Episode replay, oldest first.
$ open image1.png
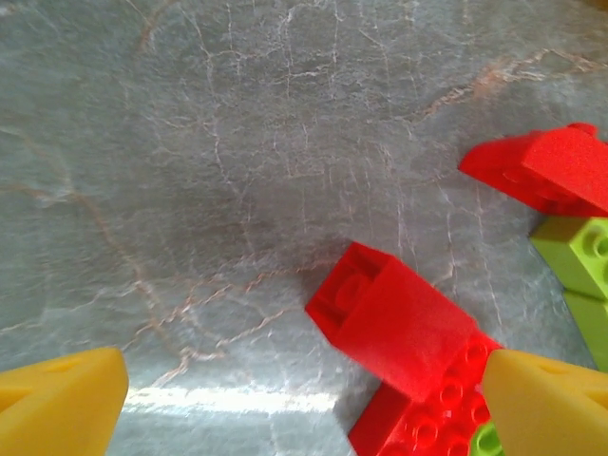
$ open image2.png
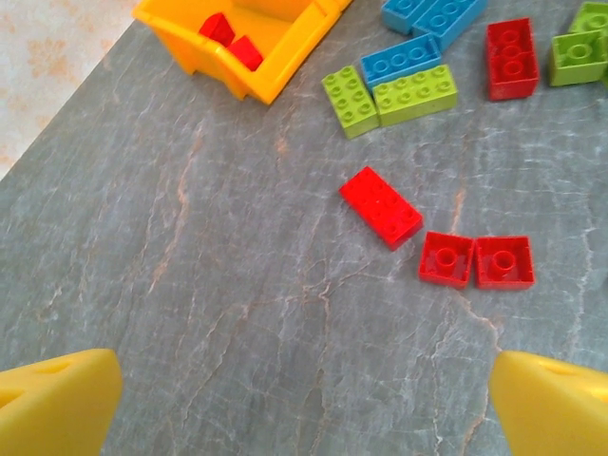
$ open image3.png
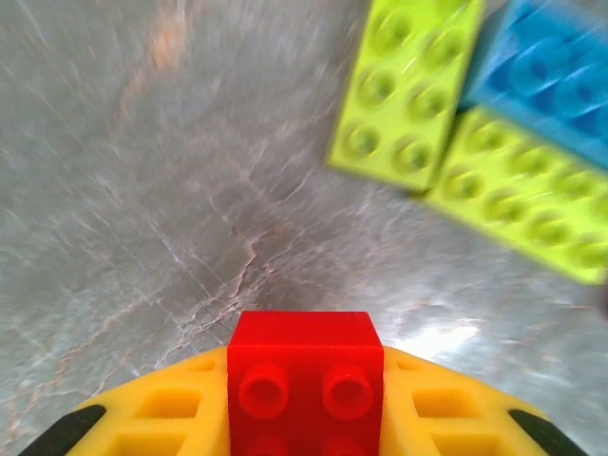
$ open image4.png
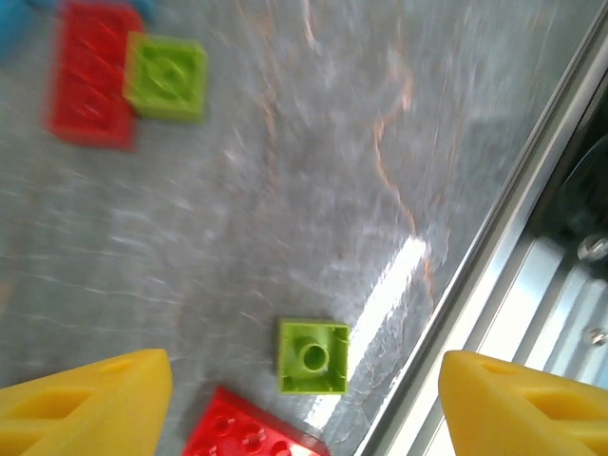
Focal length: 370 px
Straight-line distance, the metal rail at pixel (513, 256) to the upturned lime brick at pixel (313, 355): 13 centimeters.
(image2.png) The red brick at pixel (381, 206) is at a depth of 29 centimeters.
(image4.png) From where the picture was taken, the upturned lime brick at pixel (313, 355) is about 18 centimeters away.
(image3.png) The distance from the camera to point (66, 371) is 13 centimeters.
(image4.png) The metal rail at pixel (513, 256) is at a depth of 22 centimeters.
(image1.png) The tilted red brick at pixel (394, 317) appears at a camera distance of 11 centimeters.
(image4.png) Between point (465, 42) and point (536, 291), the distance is 15 centimeters.
